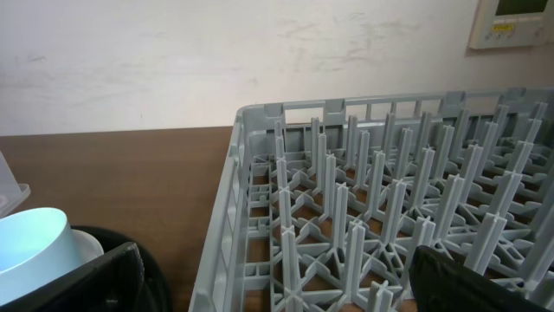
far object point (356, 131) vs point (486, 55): point (486, 55)
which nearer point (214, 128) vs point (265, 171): point (265, 171)
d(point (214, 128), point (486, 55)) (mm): 569
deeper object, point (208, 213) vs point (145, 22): point (145, 22)
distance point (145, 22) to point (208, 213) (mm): 404
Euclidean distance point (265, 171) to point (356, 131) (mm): 158
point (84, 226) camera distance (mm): 345
